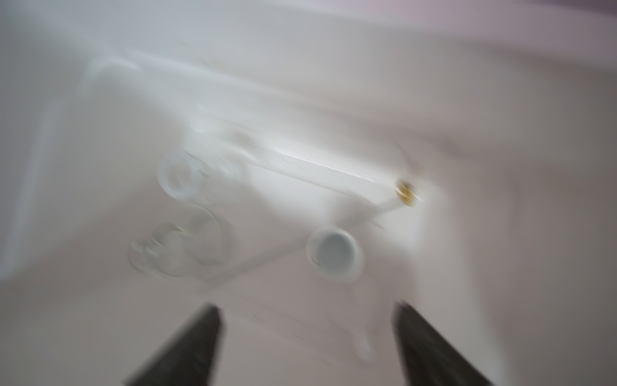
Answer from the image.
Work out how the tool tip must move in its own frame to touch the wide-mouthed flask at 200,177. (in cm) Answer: Left 8.1cm; up 2.2cm; forward 9.5cm.
